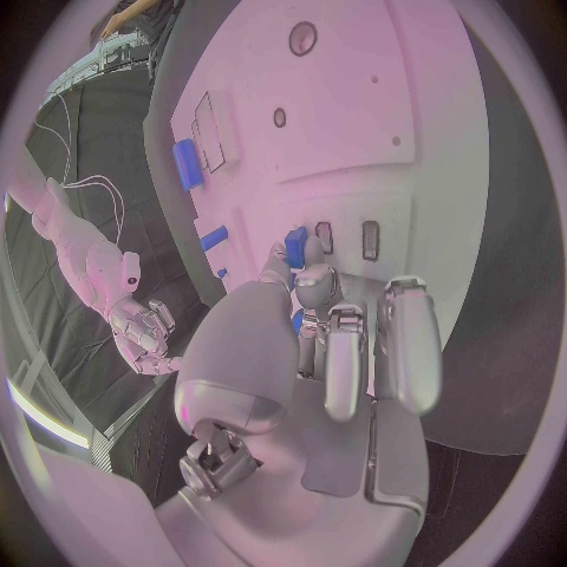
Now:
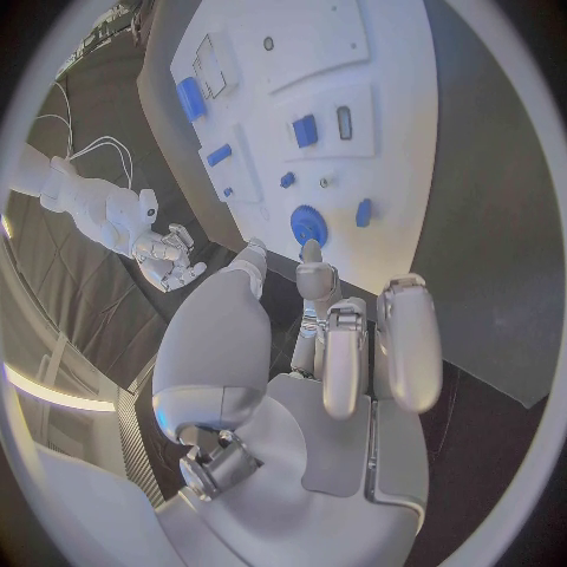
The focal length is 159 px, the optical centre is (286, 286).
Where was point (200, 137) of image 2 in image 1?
[196, 206]
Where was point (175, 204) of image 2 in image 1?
[171, 256]
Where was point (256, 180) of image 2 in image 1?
[255, 272]
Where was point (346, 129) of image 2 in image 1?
[372, 248]
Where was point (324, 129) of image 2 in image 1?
[342, 242]
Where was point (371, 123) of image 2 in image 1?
[404, 246]
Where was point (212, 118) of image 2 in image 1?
[209, 191]
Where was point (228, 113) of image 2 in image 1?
[227, 192]
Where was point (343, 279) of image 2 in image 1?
hidden
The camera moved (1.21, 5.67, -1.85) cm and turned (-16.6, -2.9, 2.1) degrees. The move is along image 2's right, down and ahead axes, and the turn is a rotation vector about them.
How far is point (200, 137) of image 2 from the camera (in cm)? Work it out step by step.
Match in image 1: (196, 206)
Lens distortion: too large to triangulate
Depth: about 24.3 cm
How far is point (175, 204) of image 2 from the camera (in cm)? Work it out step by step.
Match in image 1: (171, 256)
Lens distortion: too large to triangulate
Depth: about 88.4 cm
